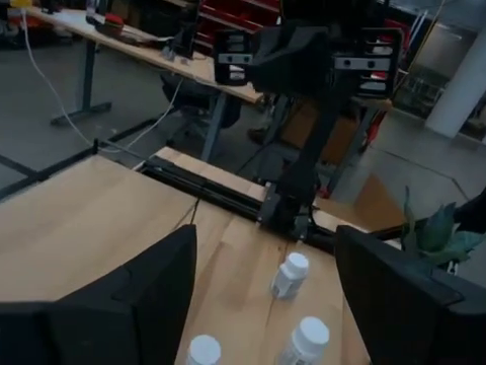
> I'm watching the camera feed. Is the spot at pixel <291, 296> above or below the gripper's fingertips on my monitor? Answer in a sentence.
The spot at pixel <291, 296> appears below the gripper's fingertips in the photo.
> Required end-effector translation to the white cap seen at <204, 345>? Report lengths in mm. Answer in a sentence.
For the tool tip to get to the white cap seen at <204, 345>, move it 57 millimetres left, 265 millimetres down and 213 millimetres forward.
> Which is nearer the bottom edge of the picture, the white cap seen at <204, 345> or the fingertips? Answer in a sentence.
The white cap seen at <204, 345> is nearer the bottom of the picture than the fingertips.
